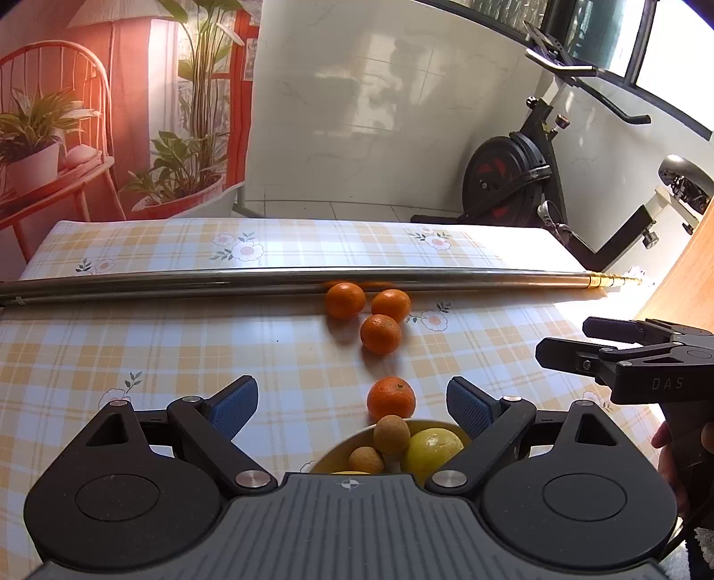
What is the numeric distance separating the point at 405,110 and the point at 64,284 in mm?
1390

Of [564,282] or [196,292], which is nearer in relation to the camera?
[196,292]

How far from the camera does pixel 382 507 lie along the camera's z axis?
0.05 meters

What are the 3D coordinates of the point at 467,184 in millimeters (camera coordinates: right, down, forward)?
(533, -536, 1394)

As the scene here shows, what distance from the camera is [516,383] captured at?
311 mm

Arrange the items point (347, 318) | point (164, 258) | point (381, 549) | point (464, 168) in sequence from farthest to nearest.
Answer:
1. point (464, 168)
2. point (164, 258)
3. point (347, 318)
4. point (381, 549)

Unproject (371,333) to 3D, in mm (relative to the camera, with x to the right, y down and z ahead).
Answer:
(18, 28, 295)

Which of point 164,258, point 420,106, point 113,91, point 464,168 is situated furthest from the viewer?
point 464,168

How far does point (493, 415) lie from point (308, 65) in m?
1.33

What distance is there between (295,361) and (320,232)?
21.3 centimetres

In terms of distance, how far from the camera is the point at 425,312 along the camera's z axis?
1.192 feet

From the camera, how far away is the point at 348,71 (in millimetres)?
1083

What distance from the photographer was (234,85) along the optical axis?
0.82 metres

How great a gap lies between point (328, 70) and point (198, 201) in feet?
2.32

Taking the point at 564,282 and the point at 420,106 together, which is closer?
the point at 564,282

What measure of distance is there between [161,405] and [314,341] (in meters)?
0.15

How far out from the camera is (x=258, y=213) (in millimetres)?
1346

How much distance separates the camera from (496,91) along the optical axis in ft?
3.98

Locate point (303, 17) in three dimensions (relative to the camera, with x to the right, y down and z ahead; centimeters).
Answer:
(-17.3, -103.6, 87.5)

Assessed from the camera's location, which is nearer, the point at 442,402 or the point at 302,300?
the point at 442,402

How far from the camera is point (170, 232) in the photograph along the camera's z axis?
0.39 m

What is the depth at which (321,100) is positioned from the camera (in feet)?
3.77

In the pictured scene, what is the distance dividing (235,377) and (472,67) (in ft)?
5.02
